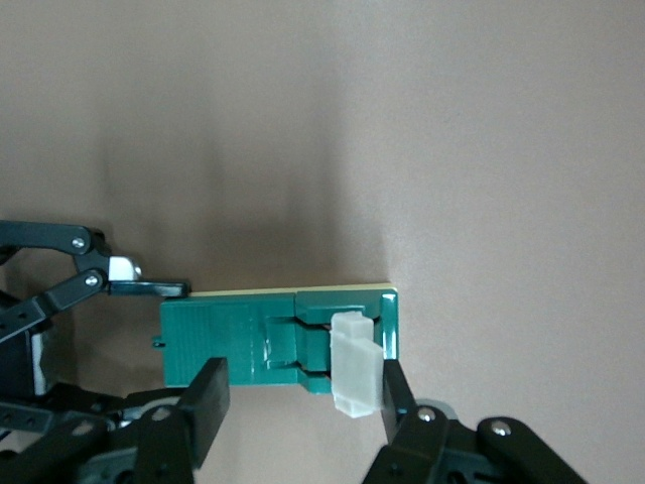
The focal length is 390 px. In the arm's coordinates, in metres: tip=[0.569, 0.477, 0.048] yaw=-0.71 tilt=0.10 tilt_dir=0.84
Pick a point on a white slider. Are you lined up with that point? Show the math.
White slider: at (356, 366)
Spot straight below the gripper: (301, 372)
Offset right in the image ≈ 0.023 m
Offset up in the image ≈ 0.012 m
Image right, in the arm's axes = (cos(yaw), sin(yaw)) = (cos(-0.71), sin(-0.71)) = (0.758, -0.652)
Image up, in the arm's axes = (-sin(yaw), cos(yaw)) = (0.652, 0.758)
Move = offset right × image right + offset up × image up = 0.023 × (0.758, -0.652) + 0.012 × (0.652, 0.758) = (0.025, -0.006) m
New position = tip + move = (0.569, 0.477) + (0.025, -0.006) = (0.594, 0.471) m
Distance to move = √(0.025² + (-0.006)²) = 0.026 m
Lined up (within 0.02 m)? 0.026 ≥ 0.02, so no
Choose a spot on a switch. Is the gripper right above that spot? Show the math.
Switch: at (227, 338)
Spot straight below the gripper: (301, 372)
Offset right in the image ≈ -0.037 m
Offset up in the image ≈ 0.013 m
Image right, in the arm's axes = (cos(yaw), sin(yaw)) = (cos(-0.71), sin(-0.71)) = (0.758, -0.652)
Image up, in the arm's axes = (-sin(yaw), cos(yaw)) = (0.652, 0.758)
Move = offset right × image right + offset up × image up = -0.037 × (0.758, -0.652) + 0.013 × (0.652, 0.758) = (-0.020, 0.034) m
New position = tip + move = (0.569, 0.477) + (-0.020, 0.034) = (0.549, 0.511) m
Distance to move = √((-0.020)² + 0.034²) = 0.039 m
Lined up (within 0.02 m)? 0.039 ≥ 0.02, so no
